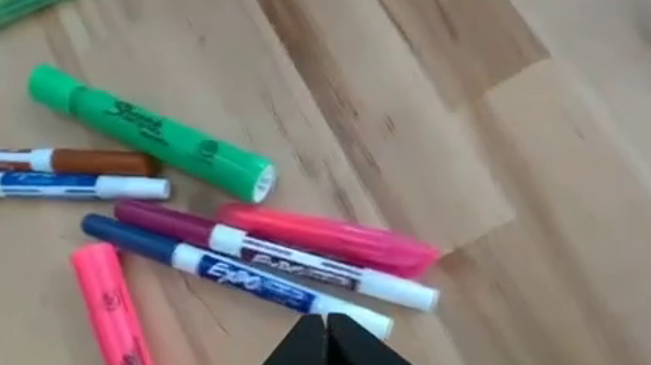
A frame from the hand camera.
Q: Does the yellow-green marker measure less than 30mm from side to side?
A: Yes
Q: Depth reading at the yellow-green marker (mm)? Number only.
A: 201
